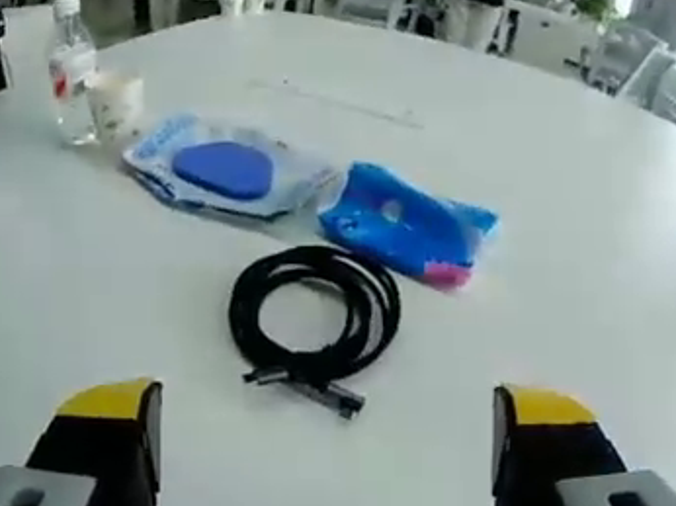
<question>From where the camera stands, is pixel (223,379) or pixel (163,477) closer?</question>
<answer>Pixel (163,477)</answer>
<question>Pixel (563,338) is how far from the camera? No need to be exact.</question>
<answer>About 272 mm</answer>
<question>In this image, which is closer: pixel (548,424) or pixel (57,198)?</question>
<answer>Pixel (548,424)</answer>
